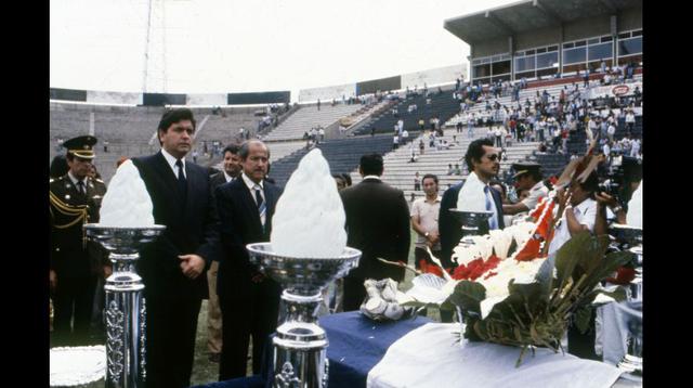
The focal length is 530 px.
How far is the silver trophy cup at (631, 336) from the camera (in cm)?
144.0
